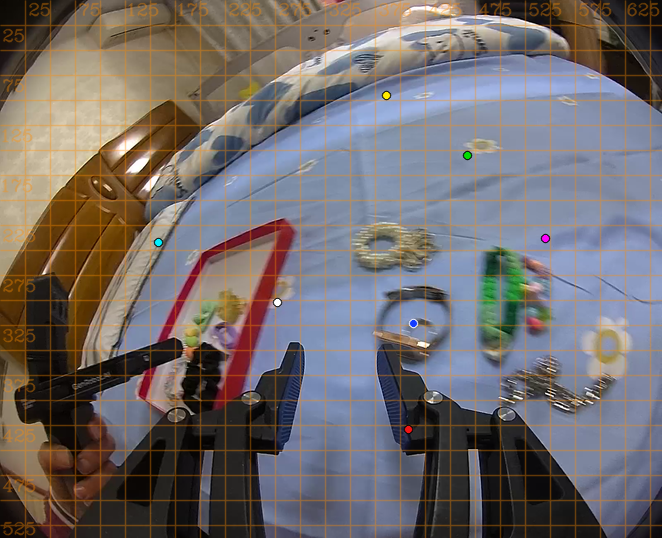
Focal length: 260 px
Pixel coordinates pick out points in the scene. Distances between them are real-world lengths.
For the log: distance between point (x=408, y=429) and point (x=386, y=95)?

approximately 74.9 cm

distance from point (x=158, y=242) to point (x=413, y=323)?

approximately 83.9 cm

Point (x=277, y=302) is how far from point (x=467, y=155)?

approximately 30.7 cm

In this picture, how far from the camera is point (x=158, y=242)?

approximately 69.1 cm

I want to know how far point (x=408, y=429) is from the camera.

approximately 6.9 cm

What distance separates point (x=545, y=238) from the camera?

approximately 16.6 cm

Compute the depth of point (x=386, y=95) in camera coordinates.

approximately 55.0 cm

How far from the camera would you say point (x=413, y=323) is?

approximately 19.1 cm

